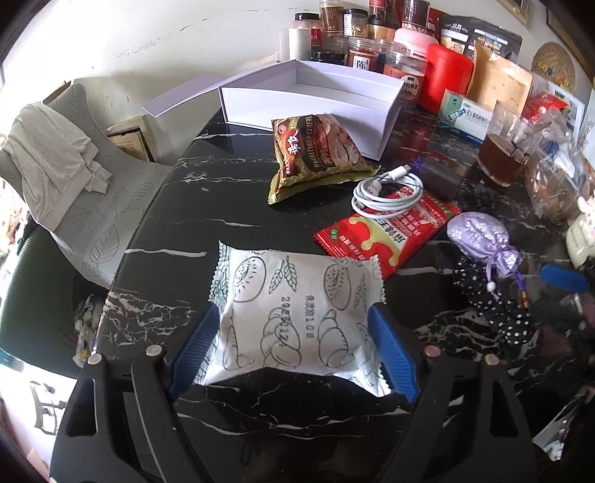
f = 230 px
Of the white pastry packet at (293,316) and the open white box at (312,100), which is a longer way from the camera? The open white box, by depth.
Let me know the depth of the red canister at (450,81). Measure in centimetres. That's 28.3cm.
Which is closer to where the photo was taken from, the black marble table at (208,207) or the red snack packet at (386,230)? The nearer one is the red snack packet.
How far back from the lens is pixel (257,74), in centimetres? The camera is 30.3cm from pixel (257,74).
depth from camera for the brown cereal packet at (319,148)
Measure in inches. The depth is 7.6in.
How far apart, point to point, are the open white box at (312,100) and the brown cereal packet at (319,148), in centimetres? ~7.8cm
